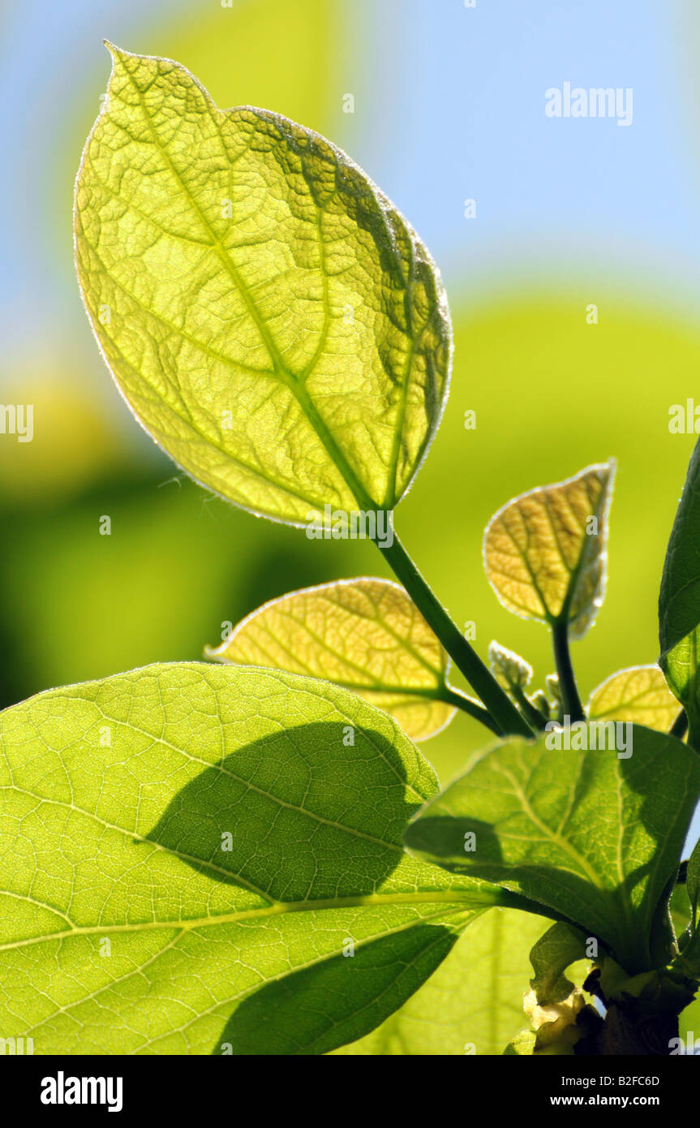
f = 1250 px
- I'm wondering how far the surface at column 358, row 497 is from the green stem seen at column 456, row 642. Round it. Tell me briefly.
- I get 3 cm.
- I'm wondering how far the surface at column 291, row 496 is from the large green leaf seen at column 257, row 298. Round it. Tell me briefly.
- I get 3 cm.
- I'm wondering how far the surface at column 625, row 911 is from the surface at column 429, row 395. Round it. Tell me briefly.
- I get 8 cm.
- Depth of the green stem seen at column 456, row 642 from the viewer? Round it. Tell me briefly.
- Around 19 cm.
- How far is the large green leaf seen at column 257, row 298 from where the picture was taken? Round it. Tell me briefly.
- Looks like 18 cm.
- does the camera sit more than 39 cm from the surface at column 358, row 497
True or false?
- false
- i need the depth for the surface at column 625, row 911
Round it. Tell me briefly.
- Estimated at 18 cm.
